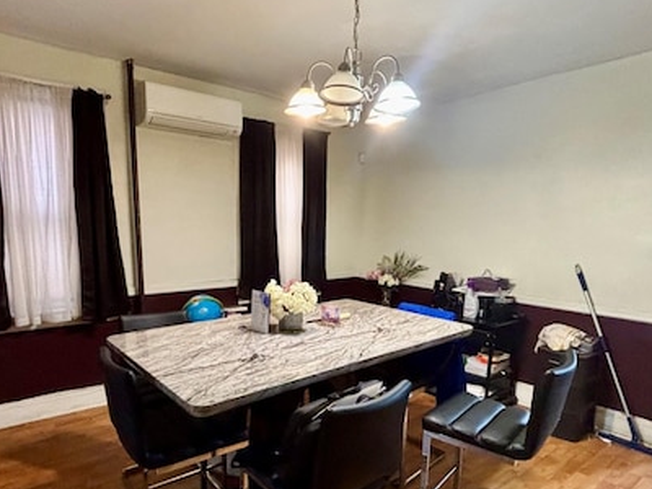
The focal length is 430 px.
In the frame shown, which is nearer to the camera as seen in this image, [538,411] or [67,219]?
[538,411]

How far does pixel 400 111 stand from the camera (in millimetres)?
2063

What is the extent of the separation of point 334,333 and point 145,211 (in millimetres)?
1921

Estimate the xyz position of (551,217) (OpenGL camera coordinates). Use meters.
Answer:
(1.66, 0.17, -3.34)

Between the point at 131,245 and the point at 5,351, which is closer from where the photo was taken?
the point at 5,351

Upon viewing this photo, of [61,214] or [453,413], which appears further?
[61,214]

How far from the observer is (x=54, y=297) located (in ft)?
9.29

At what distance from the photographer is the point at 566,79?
10.8ft

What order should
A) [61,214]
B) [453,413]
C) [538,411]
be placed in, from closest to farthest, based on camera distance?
[538,411] → [453,413] → [61,214]

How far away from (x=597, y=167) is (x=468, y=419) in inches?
85.6

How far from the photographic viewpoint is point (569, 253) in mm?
3239

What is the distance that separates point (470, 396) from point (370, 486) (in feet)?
2.83

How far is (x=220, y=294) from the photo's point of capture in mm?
3685

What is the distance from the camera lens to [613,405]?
9.75ft

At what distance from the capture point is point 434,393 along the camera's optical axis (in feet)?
8.76

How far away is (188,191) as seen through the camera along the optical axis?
346 cm

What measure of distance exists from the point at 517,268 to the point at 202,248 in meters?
2.53

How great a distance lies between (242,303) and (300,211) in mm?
1034

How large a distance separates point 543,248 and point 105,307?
3.26 m

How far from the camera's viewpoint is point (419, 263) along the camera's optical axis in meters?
4.17

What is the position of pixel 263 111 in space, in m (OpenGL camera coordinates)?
(-0.55, 1.12, -3.89)

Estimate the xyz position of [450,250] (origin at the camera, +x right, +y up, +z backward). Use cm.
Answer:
(110, -8, -393)

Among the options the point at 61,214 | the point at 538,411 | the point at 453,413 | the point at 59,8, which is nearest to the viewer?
the point at 538,411
